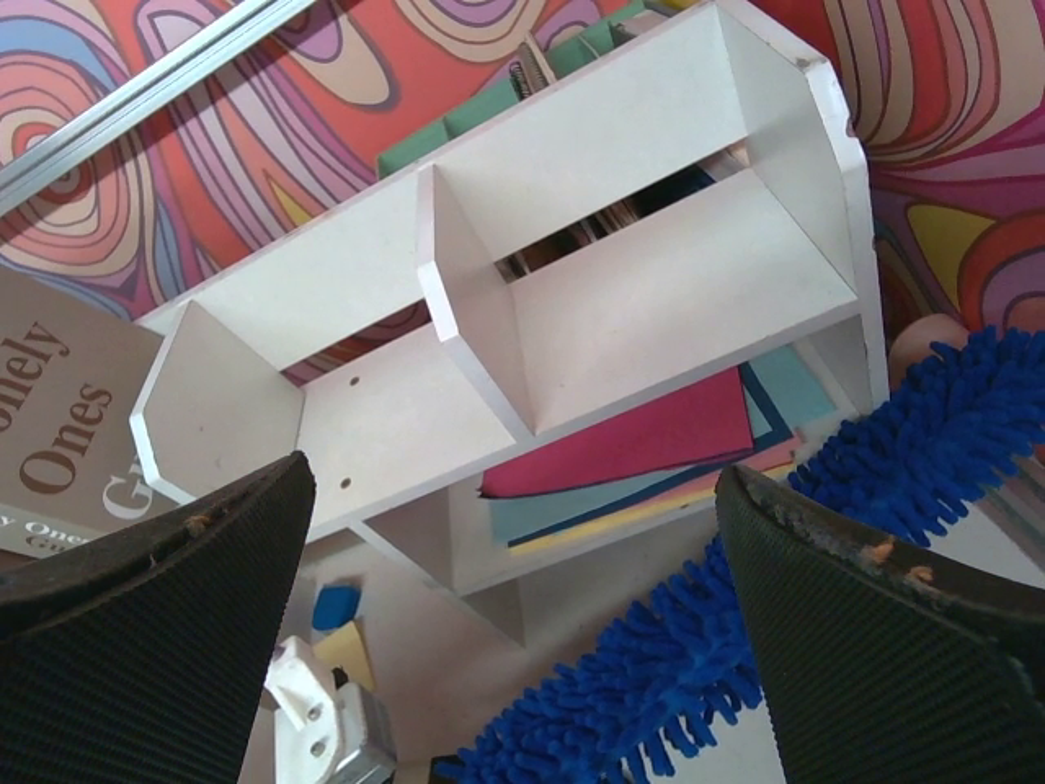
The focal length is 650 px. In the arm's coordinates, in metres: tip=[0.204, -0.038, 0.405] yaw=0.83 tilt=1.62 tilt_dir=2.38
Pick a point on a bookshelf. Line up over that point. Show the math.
Bookshelf: pixel (756, 265)
Going straight down, the gripper lands at: (696, 688)
Offset right in the image ≈ 0.076 m
Offset up in the image ≈ 0.221 m
Image right, in the arm's axes = (cos(yaw), sin(yaw)) = (cos(0.83), sin(0.83)) = (0.675, 0.738)
Image up, in the arm's axes = (-sin(yaw), cos(yaw)) = (-0.738, 0.675)
Move = offset right × image right + offset up × image up = 0.076 × (0.675, 0.738) + 0.221 × (-0.738, 0.675) = (-0.112, 0.205) m
Target = tip + move = (0.204, -0.038) + (-0.112, 0.205) = (0.092, 0.167) m
Distance to move = √((-0.112)² + 0.205²) = 0.234 m
Lined up before moving (within 0.02 m)? 0.234 ≥ 0.02, so no
